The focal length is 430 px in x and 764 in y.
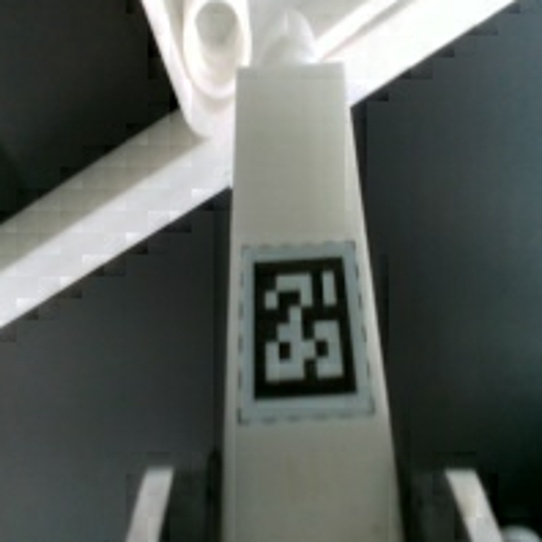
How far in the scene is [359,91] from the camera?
0.231m

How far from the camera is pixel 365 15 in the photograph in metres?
0.216

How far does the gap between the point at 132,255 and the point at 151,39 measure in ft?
0.290

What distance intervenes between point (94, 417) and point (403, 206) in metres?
0.255

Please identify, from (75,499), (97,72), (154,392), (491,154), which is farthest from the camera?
(75,499)

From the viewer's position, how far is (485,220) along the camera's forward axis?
31.6 cm

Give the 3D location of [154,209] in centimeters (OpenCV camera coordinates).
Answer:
(-6.5, -1.9, 24.5)

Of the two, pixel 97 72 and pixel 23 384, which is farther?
pixel 23 384

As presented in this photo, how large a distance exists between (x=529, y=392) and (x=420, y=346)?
13.3cm

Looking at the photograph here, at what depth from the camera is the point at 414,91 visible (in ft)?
0.882

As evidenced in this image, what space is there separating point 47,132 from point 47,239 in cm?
3.5

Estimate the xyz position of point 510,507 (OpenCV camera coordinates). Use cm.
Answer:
(27.5, 15.3, 49.1)

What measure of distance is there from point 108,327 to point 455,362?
28.7 cm

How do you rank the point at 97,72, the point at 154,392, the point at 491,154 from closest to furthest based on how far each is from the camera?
the point at 97,72 < the point at 491,154 < the point at 154,392

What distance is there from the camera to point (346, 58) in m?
0.223

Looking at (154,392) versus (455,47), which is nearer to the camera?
(455,47)

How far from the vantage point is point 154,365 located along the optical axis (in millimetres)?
333

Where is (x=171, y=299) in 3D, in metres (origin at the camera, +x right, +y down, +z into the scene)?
(-0.071, 0.012, 0.310)

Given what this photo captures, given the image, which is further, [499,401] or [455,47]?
[499,401]

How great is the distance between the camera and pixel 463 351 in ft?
1.221

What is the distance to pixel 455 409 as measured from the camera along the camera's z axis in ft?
1.325

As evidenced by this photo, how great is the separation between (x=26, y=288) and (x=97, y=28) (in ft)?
0.308

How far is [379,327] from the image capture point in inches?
13.71
